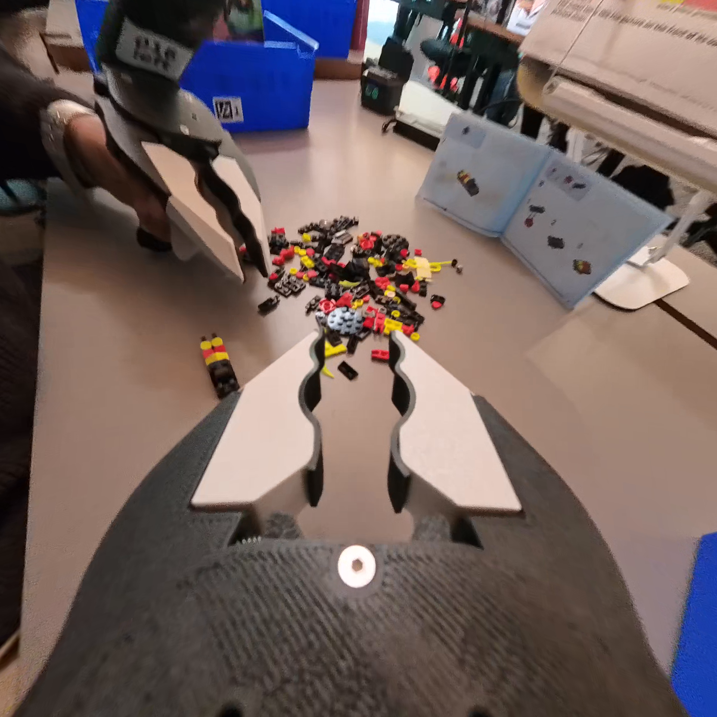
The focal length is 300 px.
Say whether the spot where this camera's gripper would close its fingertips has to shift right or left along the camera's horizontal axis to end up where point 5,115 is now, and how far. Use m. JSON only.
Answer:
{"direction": "left", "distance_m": 0.277}

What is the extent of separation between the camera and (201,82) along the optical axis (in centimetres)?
40.5

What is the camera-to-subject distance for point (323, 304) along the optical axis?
0.280 meters

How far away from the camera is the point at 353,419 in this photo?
22.1 cm

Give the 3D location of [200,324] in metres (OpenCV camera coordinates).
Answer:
(-0.133, -0.028, 0.253)

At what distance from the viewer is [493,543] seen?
0.186 feet

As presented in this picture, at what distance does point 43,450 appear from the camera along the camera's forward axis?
0.183 metres

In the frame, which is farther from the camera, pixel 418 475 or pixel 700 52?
pixel 700 52

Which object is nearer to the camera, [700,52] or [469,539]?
[469,539]

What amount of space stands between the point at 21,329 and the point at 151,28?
0.699 feet

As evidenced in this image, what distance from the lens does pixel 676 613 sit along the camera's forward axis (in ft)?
0.578

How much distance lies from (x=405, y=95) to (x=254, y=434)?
90.7 cm

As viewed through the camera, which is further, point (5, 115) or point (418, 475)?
point (5, 115)

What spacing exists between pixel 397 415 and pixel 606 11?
0.422 m

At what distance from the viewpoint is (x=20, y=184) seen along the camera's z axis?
132.5 cm

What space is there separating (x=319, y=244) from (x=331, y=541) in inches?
11.05

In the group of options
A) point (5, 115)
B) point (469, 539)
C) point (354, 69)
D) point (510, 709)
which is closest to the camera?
point (510, 709)

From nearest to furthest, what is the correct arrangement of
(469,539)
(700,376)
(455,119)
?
(469,539), (700,376), (455,119)

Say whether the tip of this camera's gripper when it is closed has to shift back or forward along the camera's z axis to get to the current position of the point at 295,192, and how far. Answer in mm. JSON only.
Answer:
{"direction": "forward", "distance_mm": 242}

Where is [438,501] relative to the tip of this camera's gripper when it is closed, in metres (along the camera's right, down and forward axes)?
(0.018, 0.046, -0.087)

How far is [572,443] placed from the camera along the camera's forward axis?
0.233 m

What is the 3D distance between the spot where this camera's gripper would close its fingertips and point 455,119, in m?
0.366

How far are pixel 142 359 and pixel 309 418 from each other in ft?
0.678

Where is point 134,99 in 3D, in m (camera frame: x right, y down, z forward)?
(-0.146, -0.169, 0.196)

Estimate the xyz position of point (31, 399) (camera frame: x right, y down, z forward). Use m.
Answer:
(-0.214, 0.027, 0.196)

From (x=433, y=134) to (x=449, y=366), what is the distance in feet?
1.563

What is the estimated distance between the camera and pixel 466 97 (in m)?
2.150
